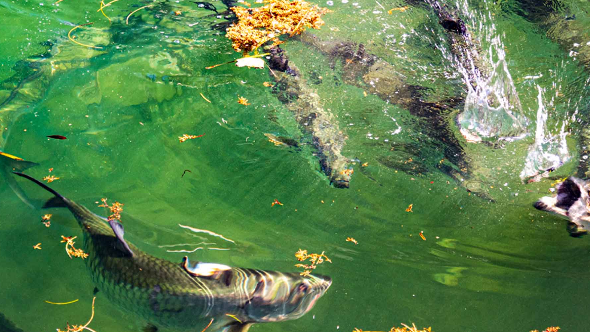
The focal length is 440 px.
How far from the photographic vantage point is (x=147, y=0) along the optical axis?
4.20 meters

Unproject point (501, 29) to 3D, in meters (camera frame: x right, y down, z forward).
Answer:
(1.89, -1.25, 4.10)

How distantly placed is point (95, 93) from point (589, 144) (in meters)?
3.85

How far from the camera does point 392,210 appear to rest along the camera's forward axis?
3124 millimetres

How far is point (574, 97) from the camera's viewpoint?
3.64 meters

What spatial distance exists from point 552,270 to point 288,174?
1928 millimetres

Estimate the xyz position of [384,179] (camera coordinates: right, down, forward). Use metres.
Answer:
(0.65, 0.10, 3.22)

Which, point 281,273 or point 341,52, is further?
point 341,52

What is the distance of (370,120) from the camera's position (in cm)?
347

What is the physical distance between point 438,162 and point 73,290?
2.68 meters

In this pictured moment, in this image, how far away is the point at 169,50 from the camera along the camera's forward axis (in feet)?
12.5

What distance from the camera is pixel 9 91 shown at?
3502 mm

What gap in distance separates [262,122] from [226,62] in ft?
2.28

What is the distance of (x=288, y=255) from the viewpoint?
3.01 metres

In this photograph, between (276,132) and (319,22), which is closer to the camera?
(276,132)

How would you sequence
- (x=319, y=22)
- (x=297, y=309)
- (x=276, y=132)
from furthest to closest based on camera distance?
(x=319, y=22), (x=276, y=132), (x=297, y=309)

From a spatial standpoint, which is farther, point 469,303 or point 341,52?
point 341,52

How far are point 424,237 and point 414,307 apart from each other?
1.58 ft

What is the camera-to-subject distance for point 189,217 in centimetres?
305

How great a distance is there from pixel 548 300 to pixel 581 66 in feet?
6.66

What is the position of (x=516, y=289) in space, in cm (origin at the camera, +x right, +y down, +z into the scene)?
(152, 85, 308)

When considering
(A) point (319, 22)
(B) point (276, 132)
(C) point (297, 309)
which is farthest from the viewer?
(A) point (319, 22)

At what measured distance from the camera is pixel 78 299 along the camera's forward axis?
2.83m
